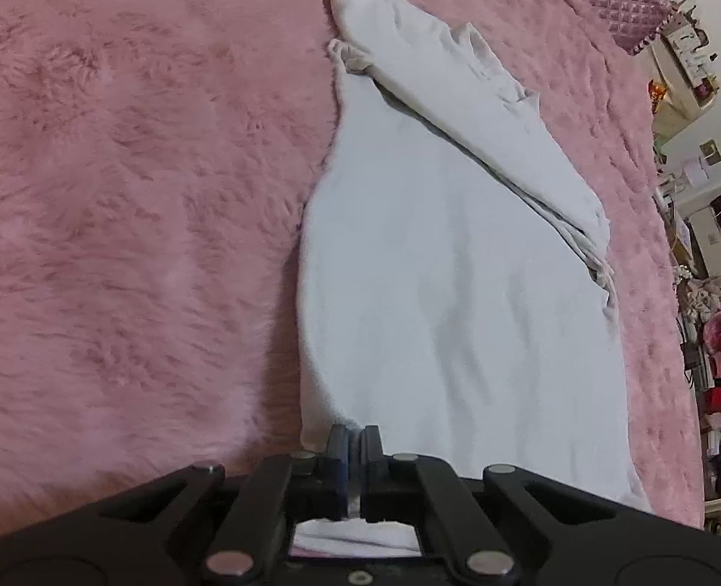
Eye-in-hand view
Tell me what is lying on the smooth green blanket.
The blanket is fluffy and pink, not smooth and green.

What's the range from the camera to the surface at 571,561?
Approximately 56 mm

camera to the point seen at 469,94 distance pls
Approximately 439 mm

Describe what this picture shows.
A partly folded white garment lies on a fluffy pink surface, with a black gripper at the bottom and assorted clutter in the background at the right.

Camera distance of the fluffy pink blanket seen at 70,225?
Approximately 145 mm

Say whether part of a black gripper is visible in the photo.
Yes, part of a black gripper is visible.

